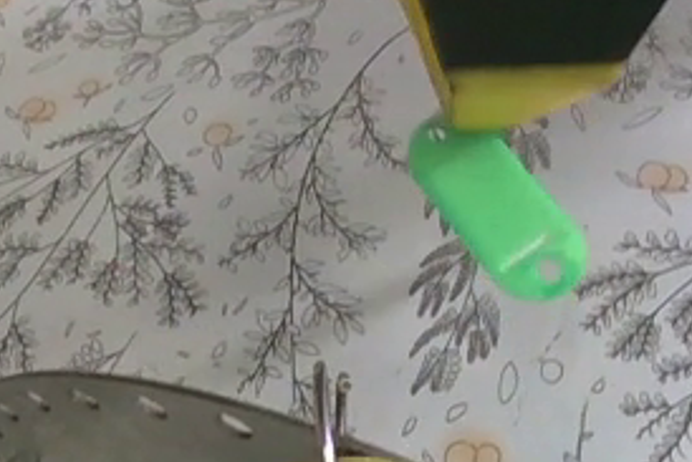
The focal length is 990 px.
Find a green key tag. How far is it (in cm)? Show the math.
Location: (524, 241)
Endpoints: (427, 124), (566, 291)
Span in the image = √((566 - 427)² + (291 - 124)²) = 217 px
Real span ≈ 4.7 cm
Depth = focal length · real span / span in the image = 990 · 4.7 / 217 = 21.4 cm
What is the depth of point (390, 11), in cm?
33.9
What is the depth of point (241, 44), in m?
0.34
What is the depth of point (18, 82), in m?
0.35
